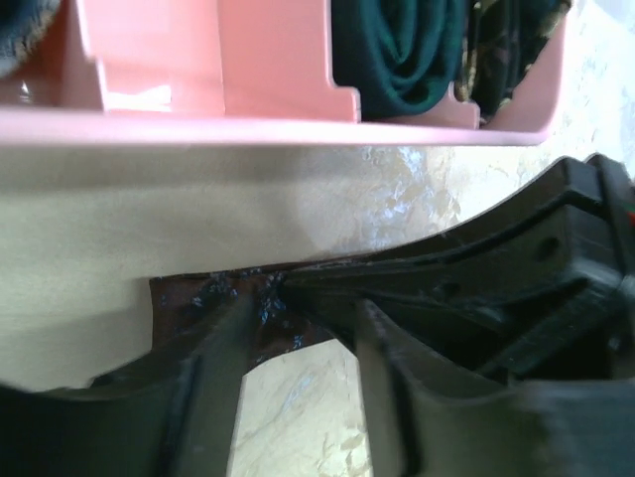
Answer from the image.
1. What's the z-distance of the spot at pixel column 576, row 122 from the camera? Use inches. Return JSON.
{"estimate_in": 15.7}
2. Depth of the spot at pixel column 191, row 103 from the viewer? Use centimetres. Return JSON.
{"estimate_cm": 14.8}
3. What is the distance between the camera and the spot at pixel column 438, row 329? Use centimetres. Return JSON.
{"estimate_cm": 14.0}
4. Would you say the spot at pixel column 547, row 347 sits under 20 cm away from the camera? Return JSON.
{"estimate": true}
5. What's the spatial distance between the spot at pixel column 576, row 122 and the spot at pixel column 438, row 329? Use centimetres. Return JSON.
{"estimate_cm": 37.5}
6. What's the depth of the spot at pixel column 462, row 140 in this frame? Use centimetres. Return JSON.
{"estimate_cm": 12.3}
